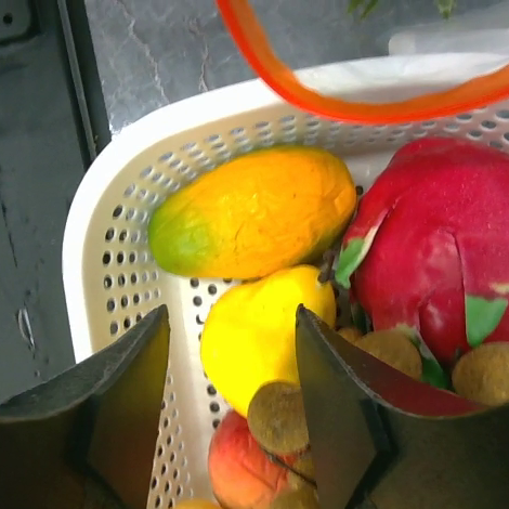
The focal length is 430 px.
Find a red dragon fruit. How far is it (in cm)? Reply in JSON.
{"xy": [459, 255], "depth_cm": 15.8}
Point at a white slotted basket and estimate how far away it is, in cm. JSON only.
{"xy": [115, 282], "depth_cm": 21.2}
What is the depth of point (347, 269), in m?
0.188
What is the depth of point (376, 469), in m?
0.065
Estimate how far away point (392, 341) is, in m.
0.166
